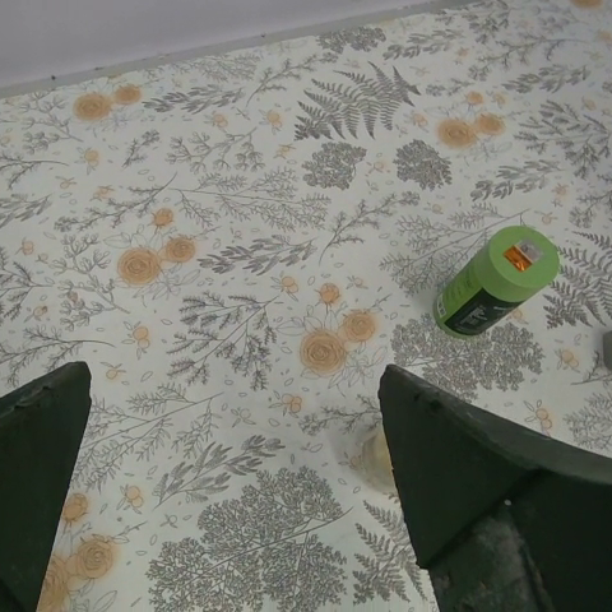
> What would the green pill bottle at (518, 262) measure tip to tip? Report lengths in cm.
10.8 cm.
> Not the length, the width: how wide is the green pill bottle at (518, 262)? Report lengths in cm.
4.5 cm.
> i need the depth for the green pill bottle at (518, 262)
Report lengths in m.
0.343 m.
